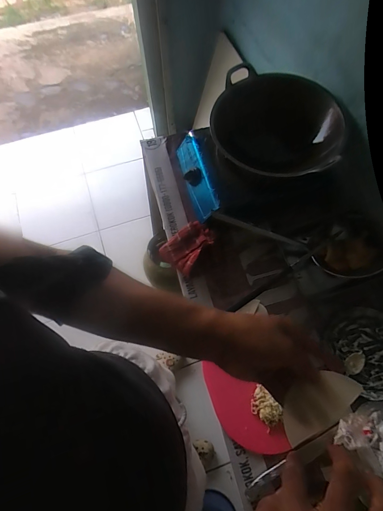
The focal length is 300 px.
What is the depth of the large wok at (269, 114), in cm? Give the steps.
Endpoints: (209, 123), (345, 123)
Real size: about 34.7 cm
Apparent size = 345 - 209 = 136 px
Distance = focal length * real size / apparent size = 300 * 34.7 / 136 = 76.5 cm
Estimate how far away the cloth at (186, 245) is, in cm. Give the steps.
Endpoints: (202, 224), (171, 265)
Real size: about 14.0 cm
Apparent size = sqrt((202 - 171)^2 + (265 - 224)^2) = 51 px
Distance = focal length * real size / apparent size = 300 * 14.0 / 51 = 82.4 cm
